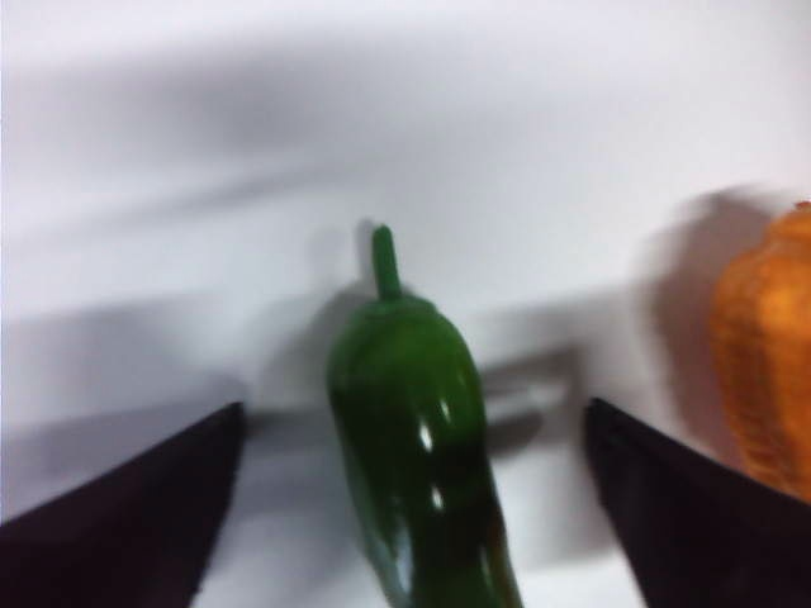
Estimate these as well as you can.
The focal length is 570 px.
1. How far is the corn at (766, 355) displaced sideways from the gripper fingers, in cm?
6.9 cm right
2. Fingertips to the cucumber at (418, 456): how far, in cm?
2.4 cm
